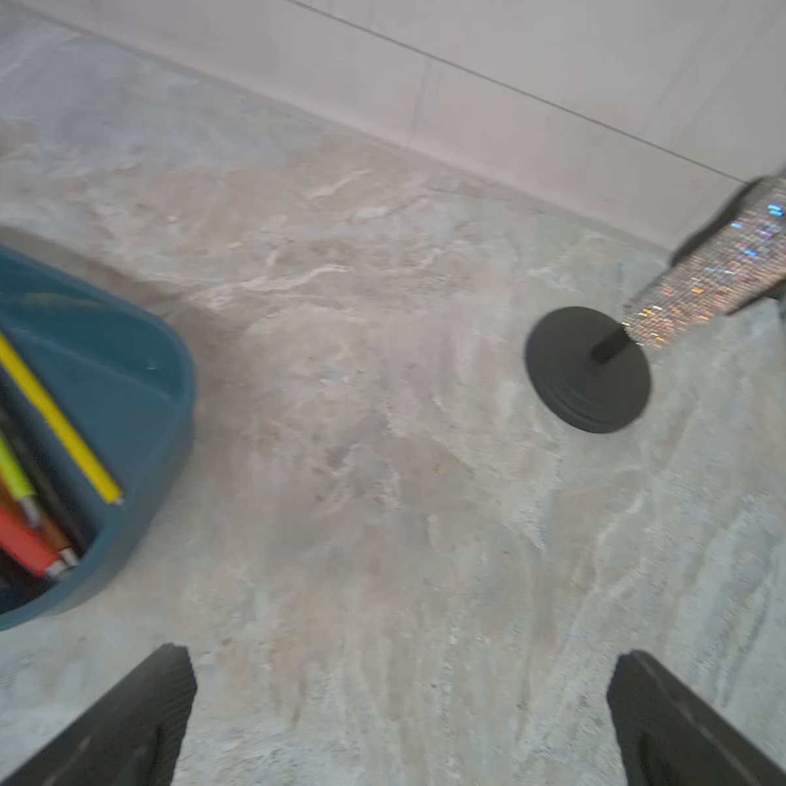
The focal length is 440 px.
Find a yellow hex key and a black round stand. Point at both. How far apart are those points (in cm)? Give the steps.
Yellow hex key: pixel (36, 394), depth ≈ 28.3 cm
Black round stand: pixel (586, 364), depth ≈ 37.8 cm
Gap across the image ≈ 39.4 cm
Depth gap = 37.8 - 28.3 = 9.5 cm
Total distance = sqrt(gap across the image^2 + depth gap^2) = sqrt(39.4^2 + 9.5^2) = 40.5 cm
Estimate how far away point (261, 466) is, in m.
0.300
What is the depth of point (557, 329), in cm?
39.1
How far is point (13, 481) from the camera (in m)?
0.252
